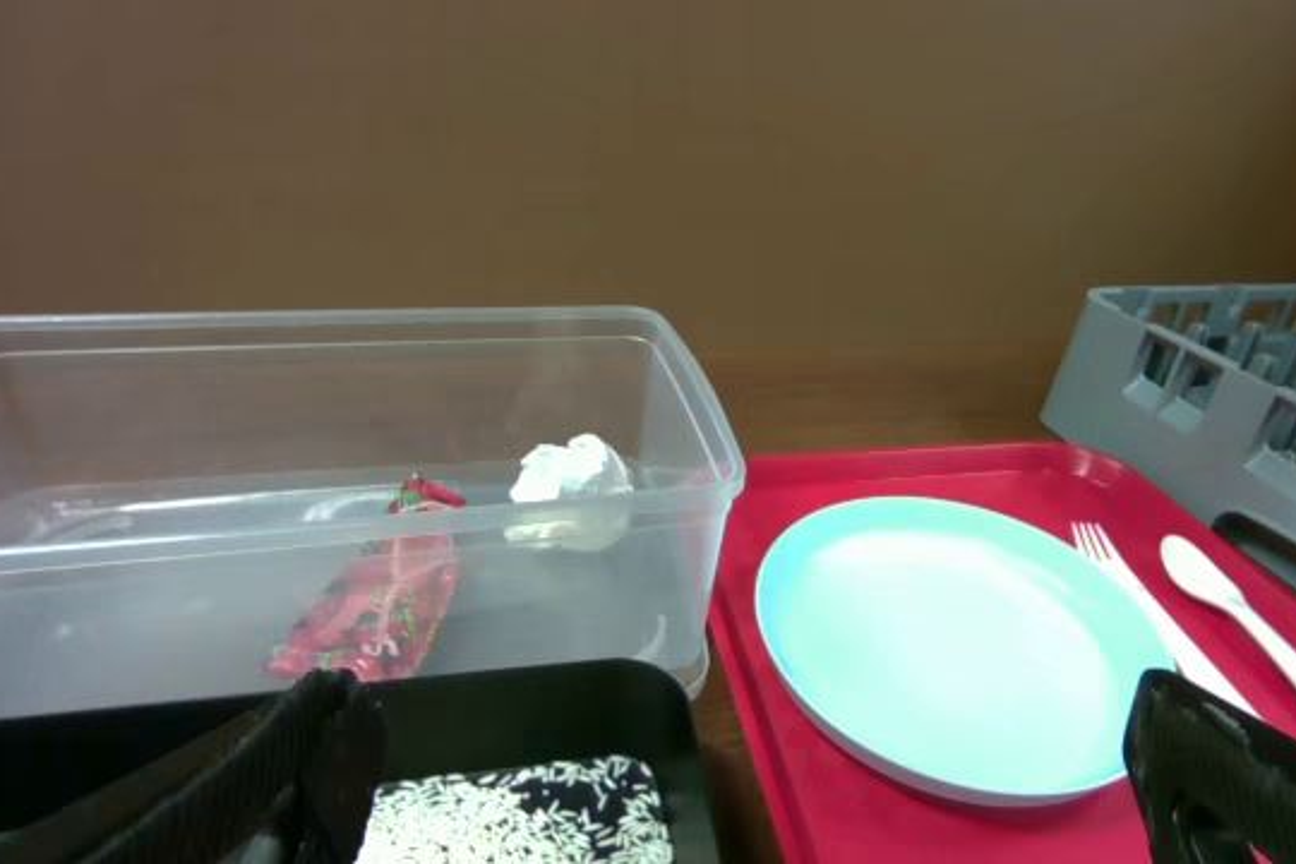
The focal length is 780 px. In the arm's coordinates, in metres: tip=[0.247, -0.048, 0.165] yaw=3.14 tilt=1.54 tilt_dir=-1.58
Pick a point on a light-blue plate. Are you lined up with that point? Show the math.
Light-blue plate: at (963, 649)
Spot straight below the gripper: below the image
Error right in the image ≈ 0.112 m
Error up in the image ≈ 0.199 m
Image right, in the arm's axes = (cos(yaw), sin(yaw)) = (cos(3.14), sin(3.14)) = (-1.000, 0.002)
Image up, in the arm's axes = (-sin(yaw), cos(yaw)) = (-0.002, -1.000)
Move = error right × image right + error up × image up = 0.112 × (-1.000, 0.002) + 0.199 × (-0.002, -1.000) = (-0.112, -0.199) m
New position = tip + move = (0.247, -0.048) + (-0.112, -0.199) = (0.135, -0.247) m
Distance to move = √((-0.112)² + (-0.199)²) = 0.228 m
Lined up (within 0.02 m)? 0.228 ≥ 0.02, so no
